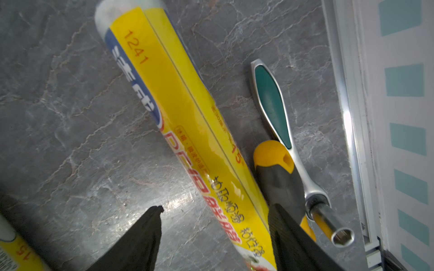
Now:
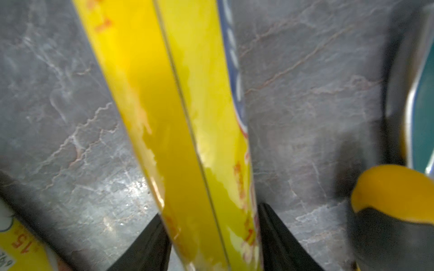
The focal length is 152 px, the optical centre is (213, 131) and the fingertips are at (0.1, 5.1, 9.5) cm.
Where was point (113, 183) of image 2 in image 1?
[99, 189]
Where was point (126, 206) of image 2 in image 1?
[110, 207]
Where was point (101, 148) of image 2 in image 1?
[90, 162]
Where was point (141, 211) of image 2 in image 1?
[121, 209]
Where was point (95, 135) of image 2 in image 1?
[85, 154]
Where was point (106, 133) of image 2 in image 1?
[93, 151]
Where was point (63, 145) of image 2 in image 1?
[61, 165]
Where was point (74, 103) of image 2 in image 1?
[71, 134]
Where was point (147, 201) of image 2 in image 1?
[126, 199]
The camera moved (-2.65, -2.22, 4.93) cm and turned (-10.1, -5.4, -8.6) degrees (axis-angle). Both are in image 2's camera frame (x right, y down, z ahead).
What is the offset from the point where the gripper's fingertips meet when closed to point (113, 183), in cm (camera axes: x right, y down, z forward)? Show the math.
Match in image 1: (99, 189)
Lens distortion: small
Corrected for the turn = (99, 189) rotated by (10.1, 5.4, 8.6) degrees = (119, 143)
Disparity in y = 143 - 183 = -40 px
Pixels from centre = 143 - 131 = 12 px
Depth = (focal length * move down - pixels from centre * move ahead) / disparity = (152 * (-2.22) - 12 * 4.93) / (-40) = (-337.44 - 59.16) / (-40) = -396.6 / (-40) = 9.9 cm
Right of the camera ~ -6.5 cm
Down from the camera ~ 3.2 cm
From the fingertips = (right, down, depth) - fingertips = (-6.5, 3.2, 9.9) - (0.1, 5.1, 9.5) = (-6.6, -1.9, 0.4) cm
Would the fingertips close on that exact spot? no
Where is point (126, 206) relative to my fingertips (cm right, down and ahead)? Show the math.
Match in image 1: (110, 207)
Lens distortion: small
Corrected for the turn = (110, 207) rotated by (10.1, 5.4, 8.6) degrees = (128, 160)
Disparity in y = 160 - 206 = -46 px
Pixels from centre = 160 - 131 = 29 px
Depth = (focal length * move down - pixels from centre * move ahead) / disparity = (152 * (-2.22) - 29 * 4.93) / (-46) = (-337.44 - 142.97) / (-46) = -480.41 / (-46) = 10.4 cm
Right of the camera ~ -5.9 cm
Down from the camera ~ 4.8 cm
From the fingertips = (right, down, depth) - fingertips = (-5.9, 4.8, 10.4) - (0.1, 5.1, 9.5) = (-6.0, -0.3, 0.9) cm
Would the fingertips close on that exact spot? no
